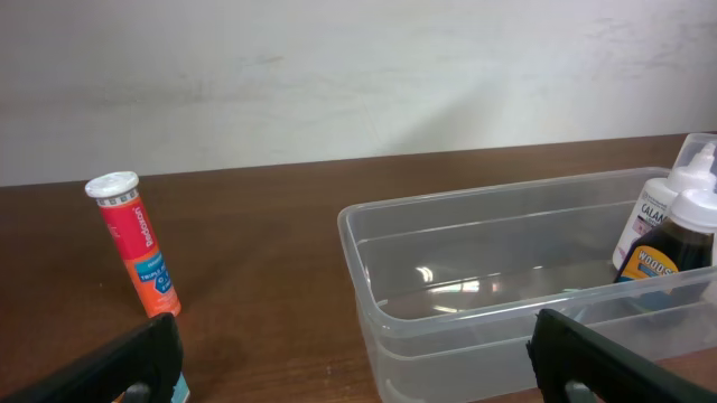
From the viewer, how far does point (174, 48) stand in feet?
1.730

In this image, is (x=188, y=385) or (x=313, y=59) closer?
(x=188, y=385)

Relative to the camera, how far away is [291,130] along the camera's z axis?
0.606m

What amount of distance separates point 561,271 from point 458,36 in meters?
0.392

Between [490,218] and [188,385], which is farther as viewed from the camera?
[490,218]

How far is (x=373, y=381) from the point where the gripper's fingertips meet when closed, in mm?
201

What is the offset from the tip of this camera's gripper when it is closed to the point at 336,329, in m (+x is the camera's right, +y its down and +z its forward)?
(-0.020, 0.076, 0.217)

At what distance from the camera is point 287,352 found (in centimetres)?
29.5

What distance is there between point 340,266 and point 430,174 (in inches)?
10.13

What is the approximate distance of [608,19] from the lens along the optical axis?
23.08 inches

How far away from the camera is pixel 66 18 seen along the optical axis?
49.4cm

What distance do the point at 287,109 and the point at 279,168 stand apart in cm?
10.0

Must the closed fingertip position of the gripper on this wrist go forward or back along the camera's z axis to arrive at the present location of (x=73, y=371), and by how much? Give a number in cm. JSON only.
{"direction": "back", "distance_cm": 3.1}

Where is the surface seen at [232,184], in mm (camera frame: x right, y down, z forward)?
(-202, -29, 571)

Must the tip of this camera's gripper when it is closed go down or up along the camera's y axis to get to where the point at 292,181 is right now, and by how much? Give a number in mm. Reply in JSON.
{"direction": "up", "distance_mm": 66}

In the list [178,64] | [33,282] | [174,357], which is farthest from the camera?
[178,64]

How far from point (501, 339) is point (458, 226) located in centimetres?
12.6

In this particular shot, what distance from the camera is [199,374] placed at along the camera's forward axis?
0.914 feet

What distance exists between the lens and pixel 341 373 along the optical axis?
0.276 meters

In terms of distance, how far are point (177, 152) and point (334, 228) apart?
330mm

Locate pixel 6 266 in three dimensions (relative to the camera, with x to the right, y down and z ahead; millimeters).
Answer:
(-398, 72, 404)

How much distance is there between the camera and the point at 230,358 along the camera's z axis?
290 millimetres

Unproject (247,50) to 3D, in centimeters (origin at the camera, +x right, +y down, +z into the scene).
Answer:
(-17.0, -22.7, 54.1)

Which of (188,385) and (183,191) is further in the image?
(183,191)

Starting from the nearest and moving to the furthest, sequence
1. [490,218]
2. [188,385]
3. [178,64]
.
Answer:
1. [188,385]
2. [490,218]
3. [178,64]

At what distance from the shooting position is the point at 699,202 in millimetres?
258

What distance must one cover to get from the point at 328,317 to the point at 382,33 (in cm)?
43.1
